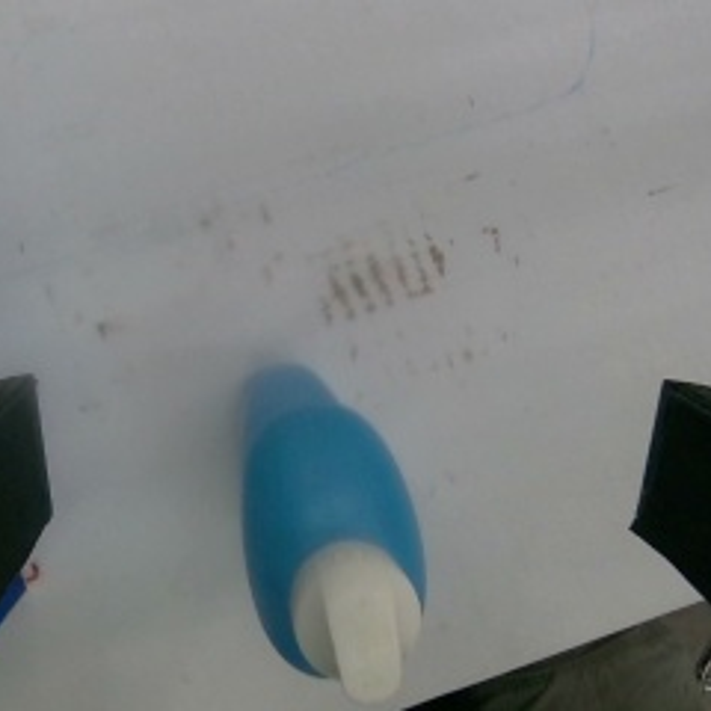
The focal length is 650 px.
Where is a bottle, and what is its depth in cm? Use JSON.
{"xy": [333, 549], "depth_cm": 16.9}
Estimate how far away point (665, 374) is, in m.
0.36
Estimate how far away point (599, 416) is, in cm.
35.9
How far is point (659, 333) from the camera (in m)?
0.36
